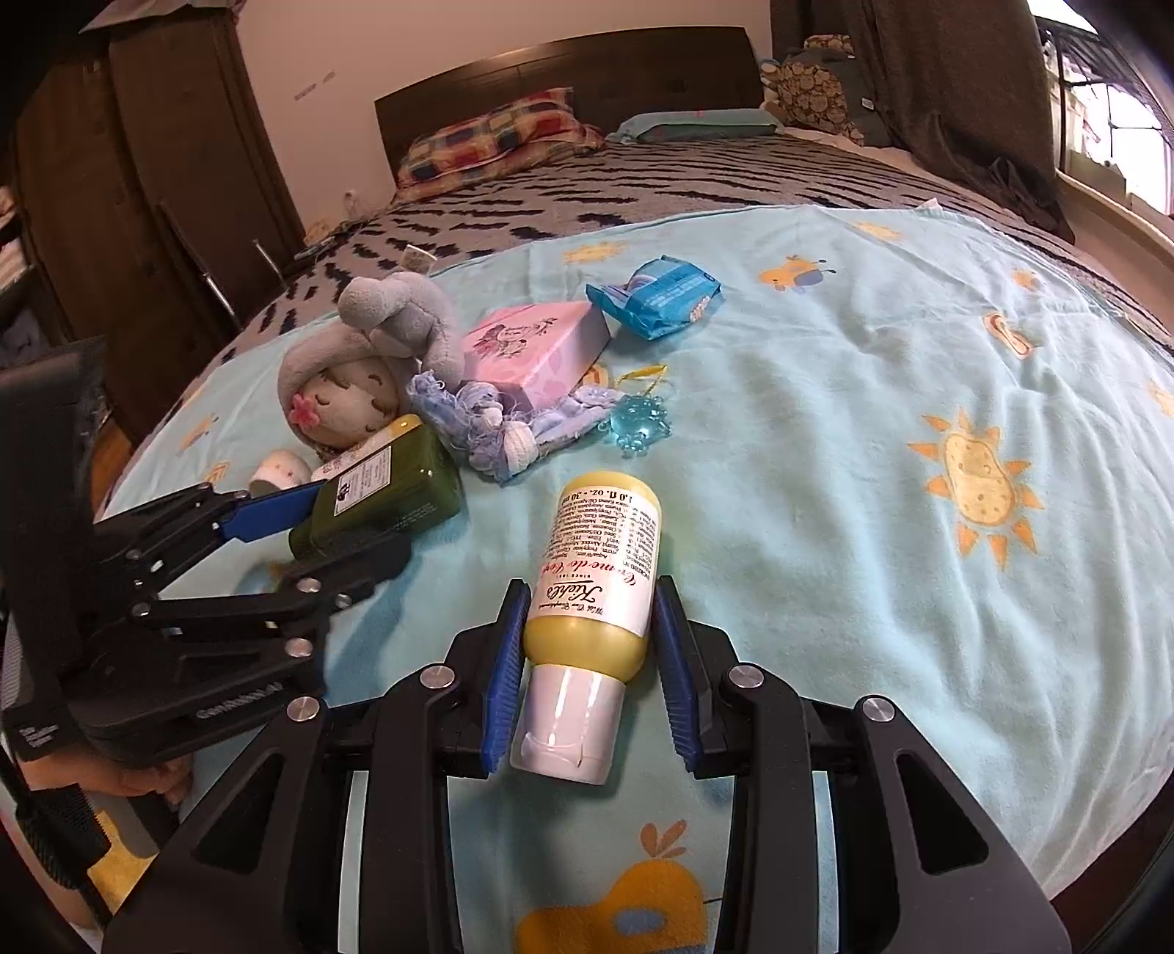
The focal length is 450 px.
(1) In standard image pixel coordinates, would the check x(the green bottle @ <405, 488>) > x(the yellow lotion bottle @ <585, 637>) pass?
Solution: No.
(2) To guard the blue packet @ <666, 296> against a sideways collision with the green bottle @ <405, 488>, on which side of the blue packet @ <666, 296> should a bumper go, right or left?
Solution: Left.
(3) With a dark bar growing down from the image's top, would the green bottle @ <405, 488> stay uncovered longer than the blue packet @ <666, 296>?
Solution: Yes.
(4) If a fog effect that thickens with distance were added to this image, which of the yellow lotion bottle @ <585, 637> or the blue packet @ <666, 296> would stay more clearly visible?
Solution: The yellow lotion bottle.
